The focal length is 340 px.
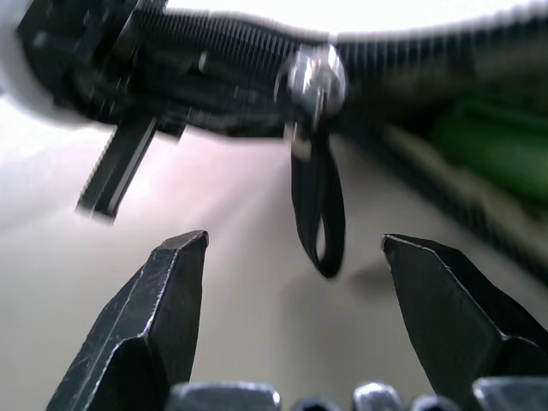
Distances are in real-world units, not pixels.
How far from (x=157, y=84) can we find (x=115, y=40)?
18mm

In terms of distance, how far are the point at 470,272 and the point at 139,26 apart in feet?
0.38

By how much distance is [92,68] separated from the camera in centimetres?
10.6

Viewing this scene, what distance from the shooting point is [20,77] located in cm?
10.6

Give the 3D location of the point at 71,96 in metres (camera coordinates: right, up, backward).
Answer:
(-0.068, 0.038, -0.115)

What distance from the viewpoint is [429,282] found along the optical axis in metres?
0.08

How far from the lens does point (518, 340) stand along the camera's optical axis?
5.7cm

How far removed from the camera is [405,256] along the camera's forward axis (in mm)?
90

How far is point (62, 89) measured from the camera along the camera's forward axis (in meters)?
0.11

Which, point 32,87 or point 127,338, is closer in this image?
point 127,338

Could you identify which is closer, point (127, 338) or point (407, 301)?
point (127, 338)

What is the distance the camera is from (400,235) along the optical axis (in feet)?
0.31

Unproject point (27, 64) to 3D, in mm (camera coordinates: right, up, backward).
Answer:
(-75, 44, -103)

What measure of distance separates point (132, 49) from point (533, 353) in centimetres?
13.0

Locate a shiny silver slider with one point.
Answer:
(316, 76)

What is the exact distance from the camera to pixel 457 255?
7.6 cm

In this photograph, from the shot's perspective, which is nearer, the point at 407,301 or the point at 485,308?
the point at 485,308

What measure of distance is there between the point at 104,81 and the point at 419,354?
0.12 meters
